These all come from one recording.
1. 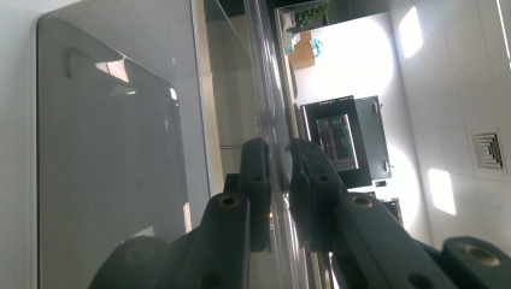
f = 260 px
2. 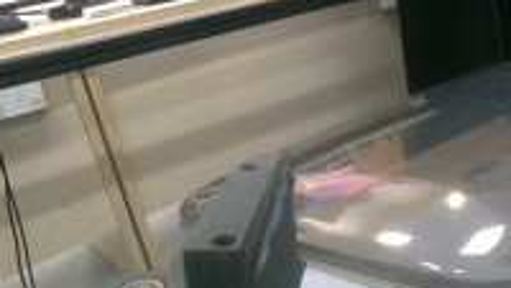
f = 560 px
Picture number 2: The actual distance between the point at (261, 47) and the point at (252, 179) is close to 1456 millimetres.
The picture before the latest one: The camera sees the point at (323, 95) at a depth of 3868 millimetres.
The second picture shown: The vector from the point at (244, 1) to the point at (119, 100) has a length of 437 millimetres.
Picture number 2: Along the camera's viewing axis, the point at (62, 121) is 1327 millimetres out.
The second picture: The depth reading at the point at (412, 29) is 1328 millimetres.
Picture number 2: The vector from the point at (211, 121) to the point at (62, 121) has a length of 359 millimetres.
